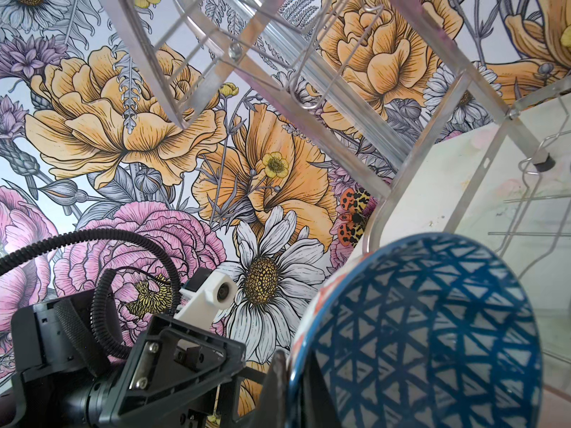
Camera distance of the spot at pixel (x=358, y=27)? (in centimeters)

45.7

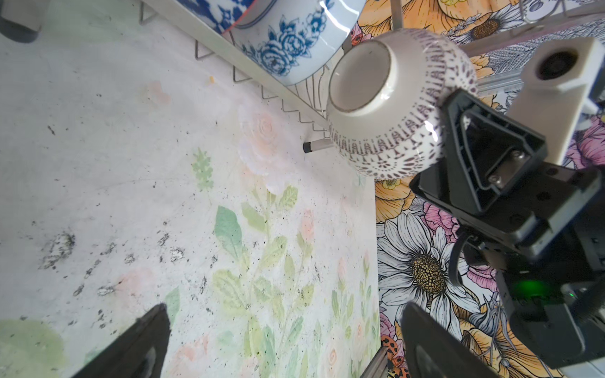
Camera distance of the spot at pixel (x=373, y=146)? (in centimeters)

17.2

